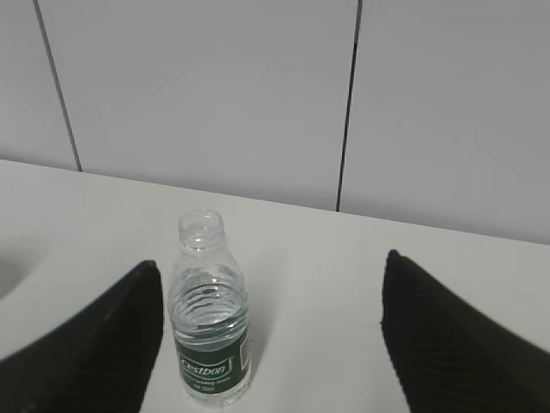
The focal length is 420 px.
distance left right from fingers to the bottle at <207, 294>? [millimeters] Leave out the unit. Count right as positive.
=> -44
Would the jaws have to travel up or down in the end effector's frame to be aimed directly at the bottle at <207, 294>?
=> down
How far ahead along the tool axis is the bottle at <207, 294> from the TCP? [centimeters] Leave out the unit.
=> 14.2
